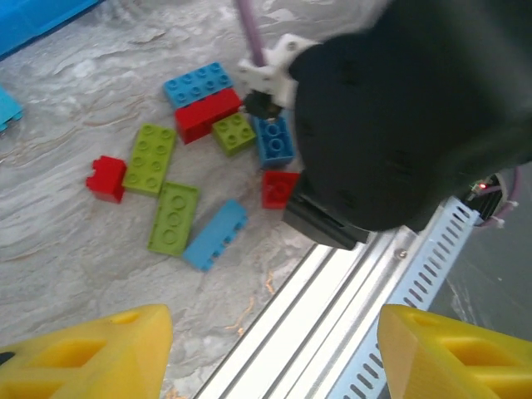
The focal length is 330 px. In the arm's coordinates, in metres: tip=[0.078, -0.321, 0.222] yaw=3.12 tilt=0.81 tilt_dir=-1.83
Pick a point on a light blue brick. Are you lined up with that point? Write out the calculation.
Light blue brick: pixel (222, 229)
Going straight down, the gripper lands at: (218, 316)
Gap right in the picture ~ -0.003 m
Gap up in the picture ~ 0.070 m
Picture right, in the arm's axes = (cos(yaw), sin(yaw)) = (cos(3.12), sin(3.12)) = (-1.000, 0.022)
Picture up, in the arm's axes = (-sin(yaw), cos(yaw)) = (-0.022, -1.000)
Move = gap right * picture right + gap up * picture up = -0.003 * (-1.000, 0.022) + 0.070 * (-0.022, -1.000) = (0.001, -0.070) m
Goal = tip + move = (0.078, -0.321) + (0.001, -0.070) = (0.079, -0.391) m
Length of the move = sqrt(0.001**2 + (-0.070)**2) = 0.070 m
Lined up (within 0.02 m)? 0.070 >= 0.02, so no
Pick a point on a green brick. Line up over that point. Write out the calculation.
Green brick: pixel (178, 199)
Going straight down, the gripper lands at: (218, 316)
Gap right in the picture ~ -0.042 m
Gap up in the picture ~ 0.099 m
Picture right, in the arm's axes = (cos(yaw), sin(yaw)) = (cos(3.12), sin(3.12)) = (-1.000, 0.022)
Picture up, in the arm's axes = (-sin(yaw), cos(yaw)) = (-0.022, -1.000)
Move = gap right * picture right + gap up * picture up = -0.042 * (-1.000, 0.022) + 0.099 * (-0.022, -1.000) = (0.040, -0.100) m
Goal = tip + move = (0.078, -0.321) + (0.040, -0.100) = (0.118, -0.421) m
Length of the move = sqrt(0.040**2 + (-0.100)**2) = 0.108 m
Lined up before the move (within 0.02 m)? 0.108 >= 0.02, so no
